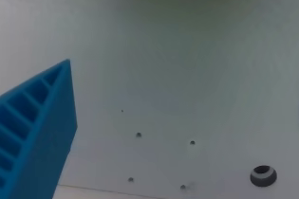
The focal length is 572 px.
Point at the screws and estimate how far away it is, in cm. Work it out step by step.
Position in the image: (263, 176)
Edges: (250, 176), (276, 176)
Size in pixels = 276 - 250 = 26 px
Physical size: about 1.7 cm
Distance = focal length * physical size / size in pixels = 572 * 1.7 / 26 = 37.4 cm
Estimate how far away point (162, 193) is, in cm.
37.8
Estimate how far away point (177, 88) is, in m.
0.34
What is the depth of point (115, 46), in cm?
33.2
